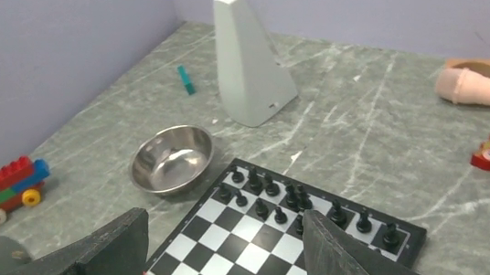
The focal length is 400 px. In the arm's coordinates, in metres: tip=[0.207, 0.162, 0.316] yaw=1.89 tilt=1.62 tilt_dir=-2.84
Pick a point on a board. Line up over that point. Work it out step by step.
Board: pixel (256, 270)
Going straight down, the gripper lands: below the image
Gap right in the image ≈ -0.061 m
Gap up in the image ≈ 0.139 m
Image right, in the arm's axes = (cos(yaw), sin(yaw)) = (cos(1.89), sin(1.89)) = (-0.314, 0.949)
Image up, in the arm's axes = (-sin(yaw), cos(yaw)) = (-0.949, -0.314)
Move = gap right × image right + gap up × image up = -0.061 × (-0.314, 0.949) + 0.139 × (-0.949, -0.314) = (-0.113, -0.102) m
New position = tip + move = (0.207, 0.162) + (-0.113, -0.102) = (0.094, 0.060) m
Length of the move = √((-0.113)² + (-0.102)²) = 0.152 m
Lined up to begin with (within 0.02 m)? 0.152 ≥ 0.02, so no
